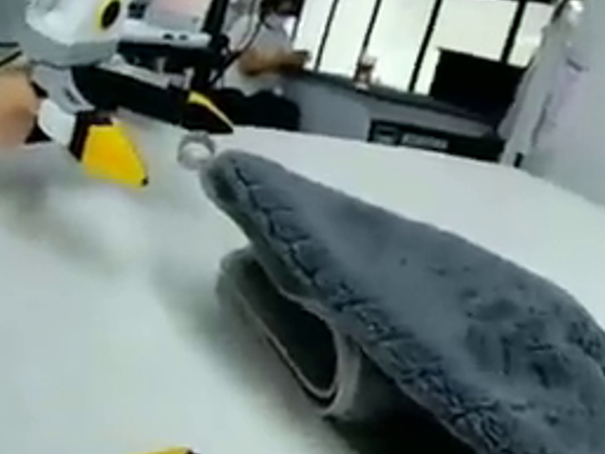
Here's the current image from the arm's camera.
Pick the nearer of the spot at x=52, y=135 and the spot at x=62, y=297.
spot at x=62, y=297

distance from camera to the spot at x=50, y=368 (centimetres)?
20

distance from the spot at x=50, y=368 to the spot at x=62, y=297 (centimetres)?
6

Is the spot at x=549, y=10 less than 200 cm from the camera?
no

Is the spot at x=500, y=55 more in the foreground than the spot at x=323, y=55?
yes

